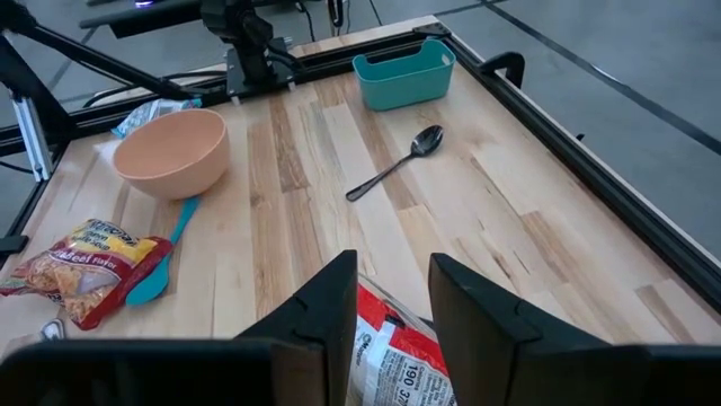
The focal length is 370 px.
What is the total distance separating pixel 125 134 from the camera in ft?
1.838

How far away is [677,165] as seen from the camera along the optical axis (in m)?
1.585

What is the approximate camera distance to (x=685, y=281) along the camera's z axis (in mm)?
339

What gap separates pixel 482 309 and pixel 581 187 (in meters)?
0.440

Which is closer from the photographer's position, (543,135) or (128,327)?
(128,327)

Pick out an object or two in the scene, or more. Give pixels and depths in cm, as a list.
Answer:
- red ramen pack (392, 355): 20.9 cm

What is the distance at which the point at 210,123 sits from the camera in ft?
1.715

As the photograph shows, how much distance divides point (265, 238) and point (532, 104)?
16.69 inches

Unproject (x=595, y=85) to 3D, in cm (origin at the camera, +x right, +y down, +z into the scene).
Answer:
(134.7, -68.4, 207.4)

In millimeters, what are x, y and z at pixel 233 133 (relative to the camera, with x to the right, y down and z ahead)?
(-212, -118, 609)

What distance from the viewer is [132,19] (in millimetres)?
952

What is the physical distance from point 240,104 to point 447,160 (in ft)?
1.328

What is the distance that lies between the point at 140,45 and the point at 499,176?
12.034ft

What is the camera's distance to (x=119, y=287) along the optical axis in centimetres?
38.9

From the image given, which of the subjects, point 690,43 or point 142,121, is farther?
point 690,43

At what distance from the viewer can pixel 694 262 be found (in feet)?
1.103

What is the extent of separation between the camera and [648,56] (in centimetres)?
221.3

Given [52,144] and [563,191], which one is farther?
[52,144]
